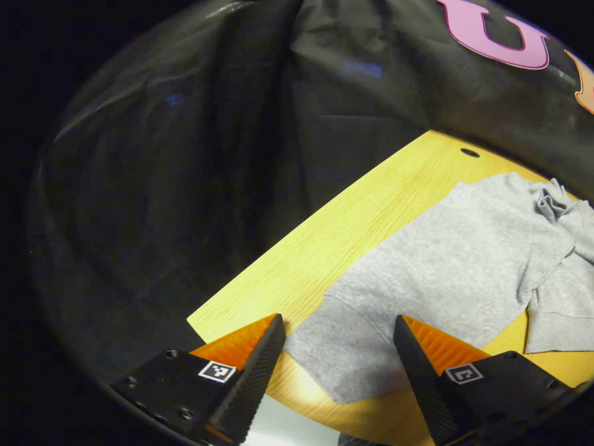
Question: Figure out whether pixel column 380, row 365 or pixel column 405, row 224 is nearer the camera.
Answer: pixel column 380, row 365

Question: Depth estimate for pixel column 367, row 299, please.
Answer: 15.0 centimeters

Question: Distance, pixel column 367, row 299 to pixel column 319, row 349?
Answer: 5.8 centimeters

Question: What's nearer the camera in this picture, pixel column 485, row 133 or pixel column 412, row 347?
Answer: pixel column 412, row 347

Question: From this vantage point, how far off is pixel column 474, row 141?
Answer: 43.1 centimeters

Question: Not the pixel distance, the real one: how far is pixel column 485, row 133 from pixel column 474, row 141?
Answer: 5.3 centimeters

